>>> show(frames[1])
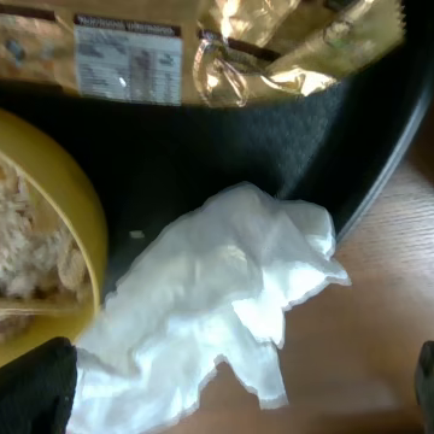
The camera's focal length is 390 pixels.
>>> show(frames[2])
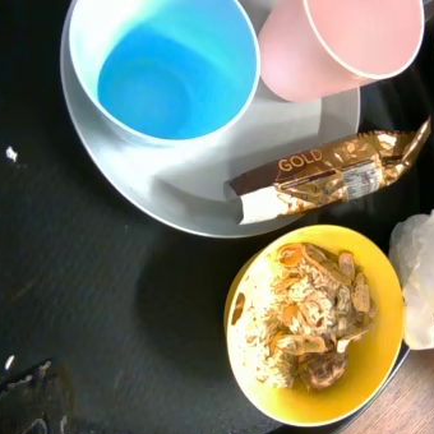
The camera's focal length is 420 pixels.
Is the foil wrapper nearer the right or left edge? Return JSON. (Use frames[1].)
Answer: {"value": "left"}
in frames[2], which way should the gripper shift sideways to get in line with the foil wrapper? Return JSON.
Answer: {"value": "right"}
